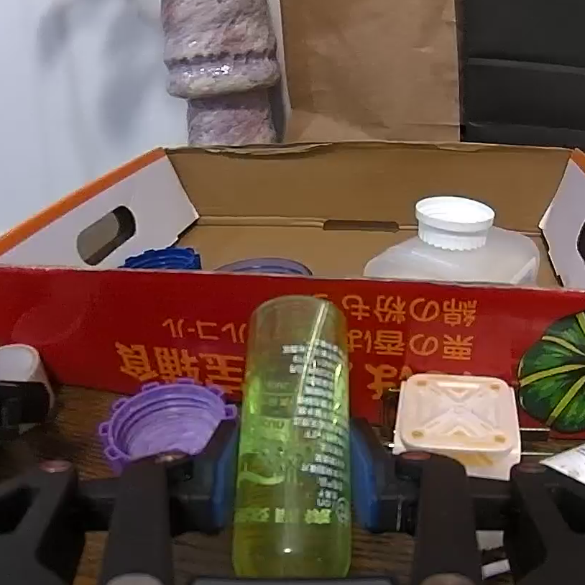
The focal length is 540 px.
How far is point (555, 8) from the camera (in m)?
0.405
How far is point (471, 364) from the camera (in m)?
0.191
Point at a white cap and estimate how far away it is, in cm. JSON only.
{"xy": [453, 223], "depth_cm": 25.7}
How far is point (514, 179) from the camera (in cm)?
36.8
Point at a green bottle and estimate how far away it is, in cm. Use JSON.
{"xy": [293, 478], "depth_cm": 11.8}
